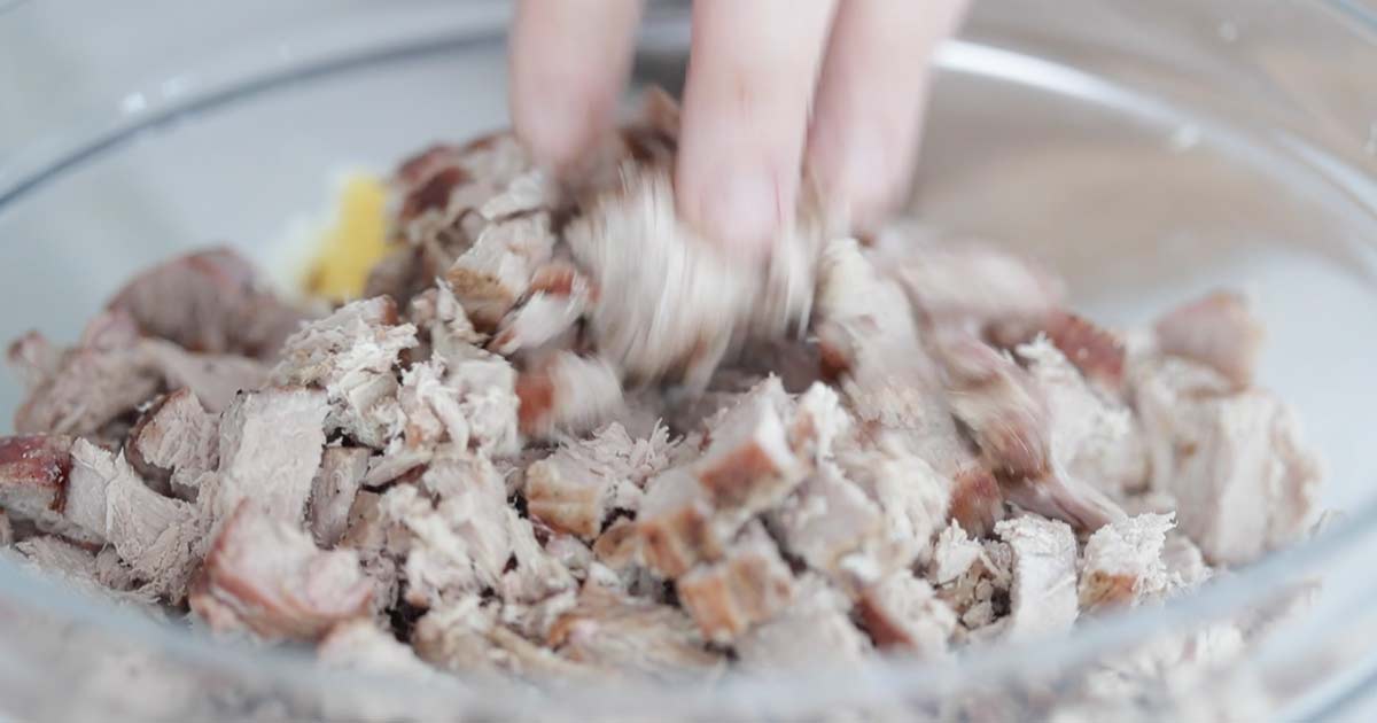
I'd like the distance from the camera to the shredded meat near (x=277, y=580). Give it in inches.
10.6

